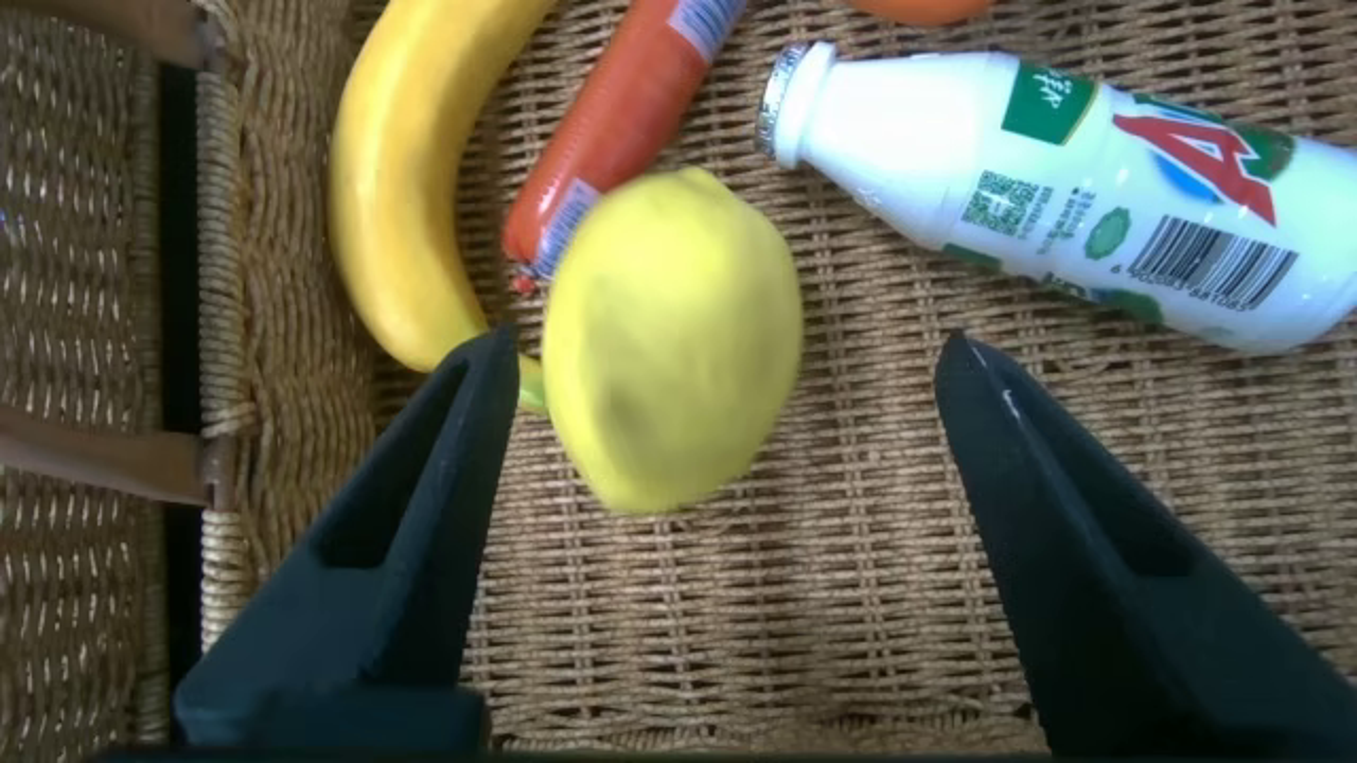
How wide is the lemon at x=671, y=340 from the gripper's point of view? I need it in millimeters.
Best guess: 61mm.
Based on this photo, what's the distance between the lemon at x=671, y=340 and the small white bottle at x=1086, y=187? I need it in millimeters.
Somewhere around 102mm.
